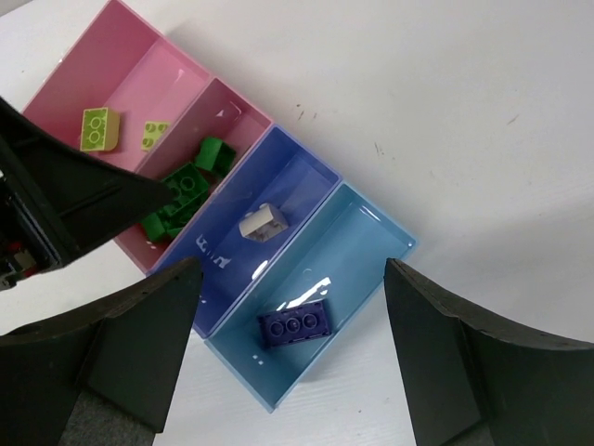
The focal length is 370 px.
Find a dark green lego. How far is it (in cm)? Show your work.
Pixel: (215, 158)
Opposite edges: (209, 171), (222, 140)
Span in pixels = √((222 − 209)² + (171 − 140)²) = 34 px
Actual span ≈ 3.1 cm
Distance from the camera = focal length × actual span / span in pixels = 370 × 3.1 / 34 = 33.7 cm
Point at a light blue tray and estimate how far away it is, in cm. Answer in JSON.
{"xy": [332, 262], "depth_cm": 33.9}
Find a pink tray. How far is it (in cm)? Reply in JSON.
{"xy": [122, 67], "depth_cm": 40.5}
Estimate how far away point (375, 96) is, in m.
0.356
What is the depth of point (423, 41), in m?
0.353
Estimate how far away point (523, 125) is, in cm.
32.4
